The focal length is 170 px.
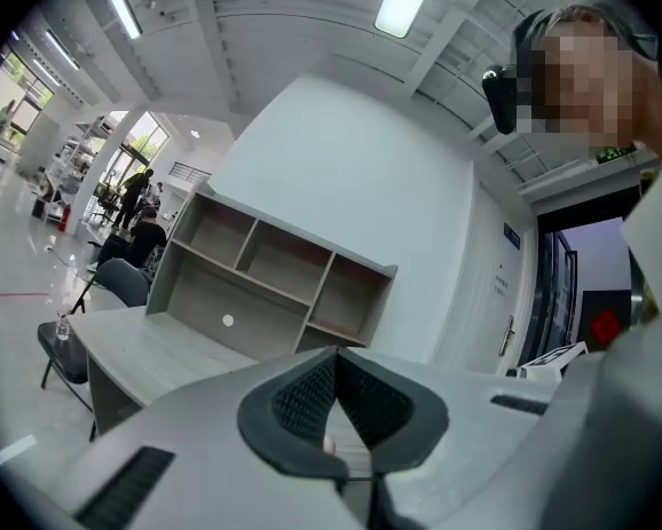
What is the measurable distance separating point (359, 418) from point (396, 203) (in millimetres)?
933

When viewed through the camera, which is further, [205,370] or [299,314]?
[299,314]

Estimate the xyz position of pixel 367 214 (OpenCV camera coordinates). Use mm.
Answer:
(175, -247, 812)

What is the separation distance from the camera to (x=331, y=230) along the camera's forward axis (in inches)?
30.56

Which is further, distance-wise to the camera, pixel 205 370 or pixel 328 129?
pixel 328 129

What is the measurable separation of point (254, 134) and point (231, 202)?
43.0 cm

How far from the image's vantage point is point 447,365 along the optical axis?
0.828 m

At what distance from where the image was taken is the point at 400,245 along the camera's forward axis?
82.7 cm

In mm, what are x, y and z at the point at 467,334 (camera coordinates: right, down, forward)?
(870, 447, 877)

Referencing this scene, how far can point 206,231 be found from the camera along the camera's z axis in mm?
694

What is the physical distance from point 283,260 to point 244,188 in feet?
1.292

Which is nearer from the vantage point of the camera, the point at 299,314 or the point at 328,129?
the point at 299,314

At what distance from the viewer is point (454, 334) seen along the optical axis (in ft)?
2.790

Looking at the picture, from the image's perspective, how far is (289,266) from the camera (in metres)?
0.740

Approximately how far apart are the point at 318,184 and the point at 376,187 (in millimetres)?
296

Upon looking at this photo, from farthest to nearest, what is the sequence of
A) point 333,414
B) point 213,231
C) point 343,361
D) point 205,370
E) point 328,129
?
point 328,129
point 213,231
point 333,414
point 205,370
point 343,361

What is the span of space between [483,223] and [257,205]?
146.4 centimetres

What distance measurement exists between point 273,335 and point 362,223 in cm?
65.5

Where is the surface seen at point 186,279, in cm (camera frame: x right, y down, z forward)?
(-66.1, 6.7, 65.9)

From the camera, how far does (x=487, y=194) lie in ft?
3.357

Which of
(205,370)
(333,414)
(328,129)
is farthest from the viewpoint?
(328,129)

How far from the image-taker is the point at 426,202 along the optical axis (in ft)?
2.885

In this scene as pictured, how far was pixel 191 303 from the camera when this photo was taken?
65.7 centimetres
